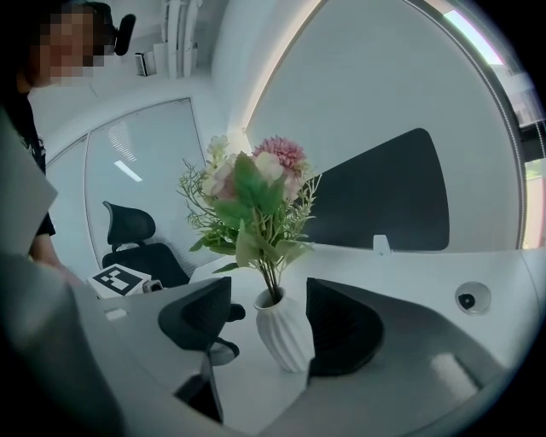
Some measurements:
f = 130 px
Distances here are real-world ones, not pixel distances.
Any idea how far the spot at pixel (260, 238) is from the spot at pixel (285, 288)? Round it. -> Approximately 26cm
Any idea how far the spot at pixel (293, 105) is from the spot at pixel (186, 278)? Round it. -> Approximately 108cm
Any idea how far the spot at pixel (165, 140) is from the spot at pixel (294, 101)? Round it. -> Approximately 106cm
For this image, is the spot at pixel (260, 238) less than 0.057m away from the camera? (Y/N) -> N
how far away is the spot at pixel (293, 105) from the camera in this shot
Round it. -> Approximately 51cm
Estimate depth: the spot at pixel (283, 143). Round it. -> Approximately 13cm
